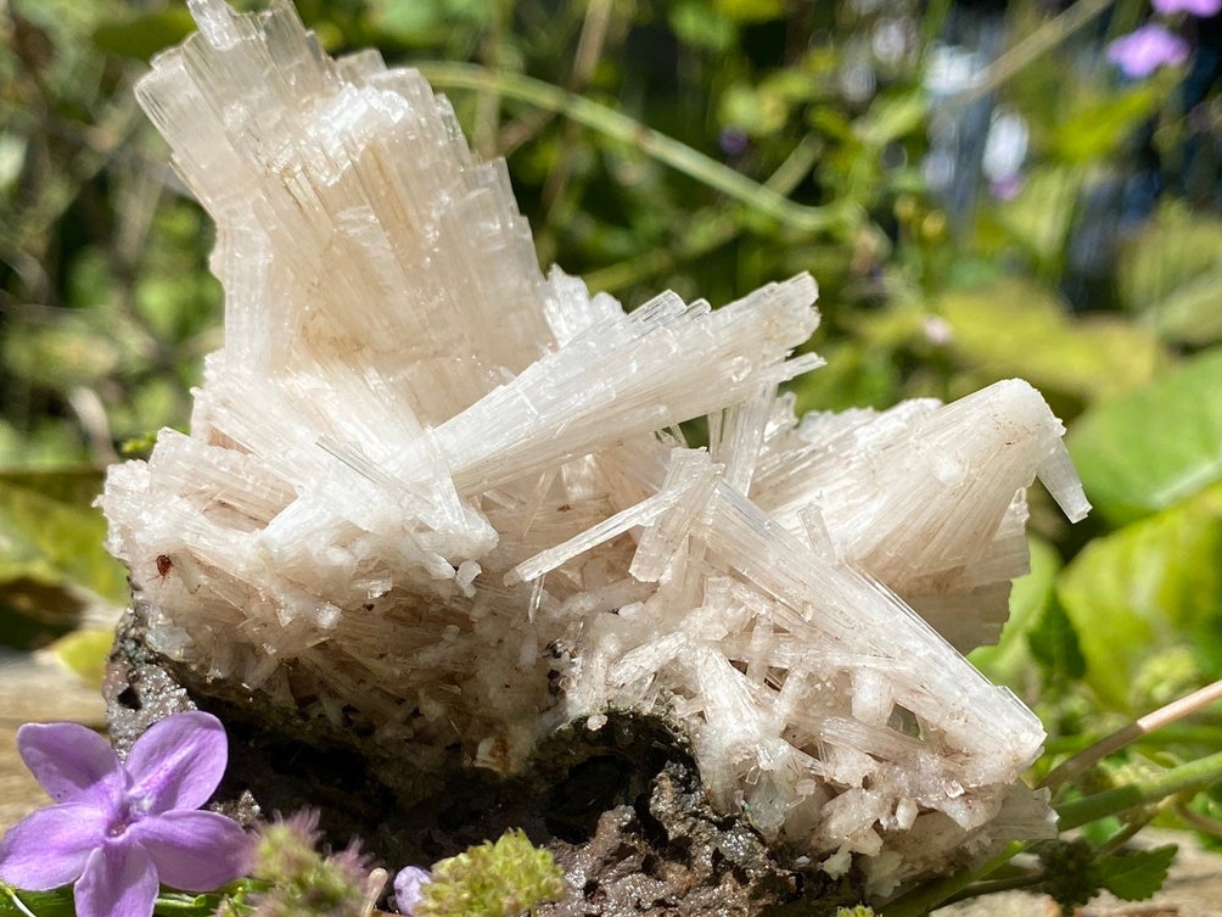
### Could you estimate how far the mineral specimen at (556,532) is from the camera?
150 mm

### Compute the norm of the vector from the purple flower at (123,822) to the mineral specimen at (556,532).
34 mm

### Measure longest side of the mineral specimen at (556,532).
74 mm

